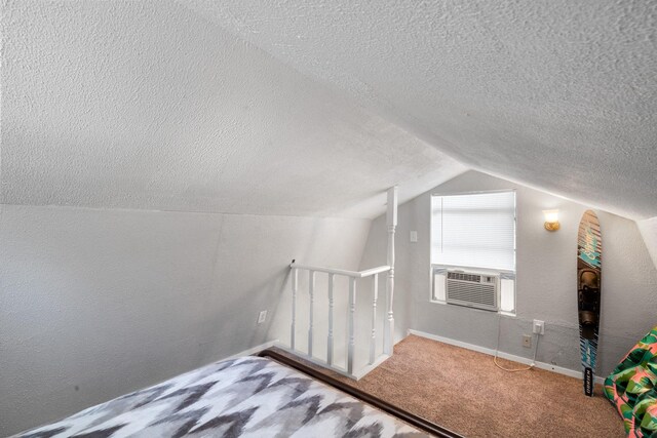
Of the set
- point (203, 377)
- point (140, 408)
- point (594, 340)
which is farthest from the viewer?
point (594, 340)

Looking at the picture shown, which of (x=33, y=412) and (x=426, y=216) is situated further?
(x=426, y=216)

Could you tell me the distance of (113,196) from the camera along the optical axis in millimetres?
1681

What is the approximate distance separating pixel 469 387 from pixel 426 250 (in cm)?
154

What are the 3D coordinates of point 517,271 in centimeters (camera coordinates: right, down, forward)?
(196, 54, 317)

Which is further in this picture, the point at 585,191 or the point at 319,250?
the point at 319,250

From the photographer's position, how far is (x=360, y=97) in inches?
52.7

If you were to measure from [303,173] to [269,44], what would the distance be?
3.83ft

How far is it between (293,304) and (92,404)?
1.67 meters

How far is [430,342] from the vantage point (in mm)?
3582

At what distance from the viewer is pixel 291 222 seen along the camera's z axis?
2.89 metres

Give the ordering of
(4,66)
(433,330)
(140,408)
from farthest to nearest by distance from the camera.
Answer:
(433,330) → (140,408) → (4,66)

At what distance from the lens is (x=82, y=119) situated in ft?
3.91

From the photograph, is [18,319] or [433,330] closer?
[18,319]

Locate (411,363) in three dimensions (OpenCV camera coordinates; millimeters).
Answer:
(810, 1419, 3000)

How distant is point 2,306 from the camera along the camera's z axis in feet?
5.05

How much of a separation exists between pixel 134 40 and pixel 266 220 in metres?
1.74

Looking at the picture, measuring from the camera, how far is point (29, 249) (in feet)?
5.16

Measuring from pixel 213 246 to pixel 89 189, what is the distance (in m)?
0.94

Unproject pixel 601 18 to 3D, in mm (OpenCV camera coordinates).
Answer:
(331, -243, 372)

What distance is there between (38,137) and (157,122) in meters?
0.43

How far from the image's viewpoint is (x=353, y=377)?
2633 mm

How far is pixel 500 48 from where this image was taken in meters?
0.53
